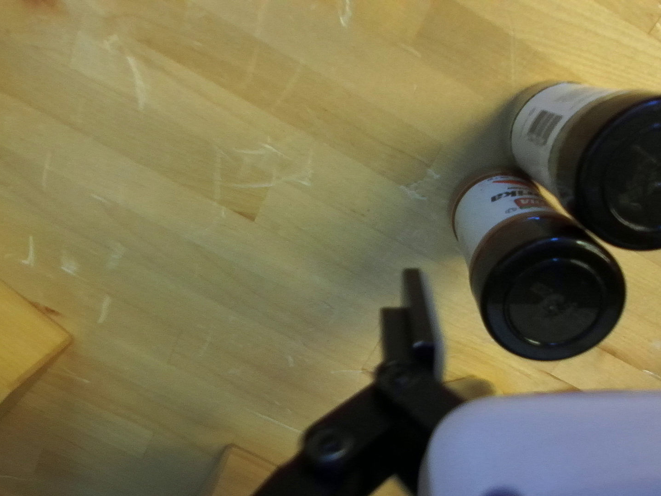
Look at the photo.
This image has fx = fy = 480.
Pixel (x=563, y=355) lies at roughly 0.149 meters from the camera.
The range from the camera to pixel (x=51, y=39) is 0.246 meters.
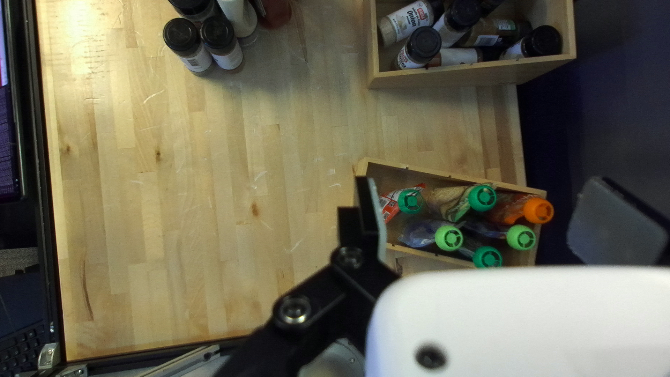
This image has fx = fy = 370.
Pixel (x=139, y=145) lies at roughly 0.576 meters from the camera.
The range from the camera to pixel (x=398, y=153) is 0.611 meters.
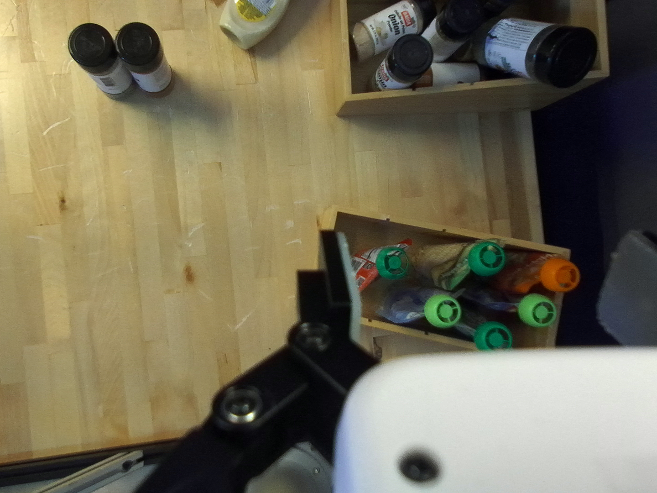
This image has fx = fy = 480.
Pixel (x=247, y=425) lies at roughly 0.099 meters from the camera.
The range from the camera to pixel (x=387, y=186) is 0.621 meters.
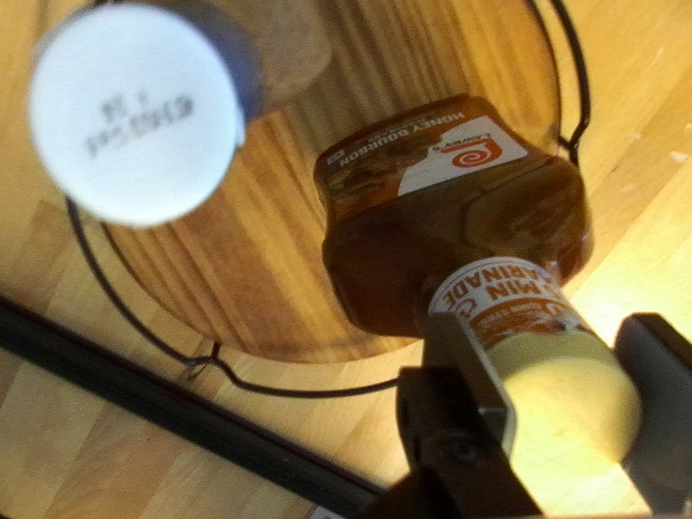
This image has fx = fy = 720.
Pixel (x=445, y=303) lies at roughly 0.180 meters from the camera.
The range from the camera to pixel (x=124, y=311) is 0.392 meters.
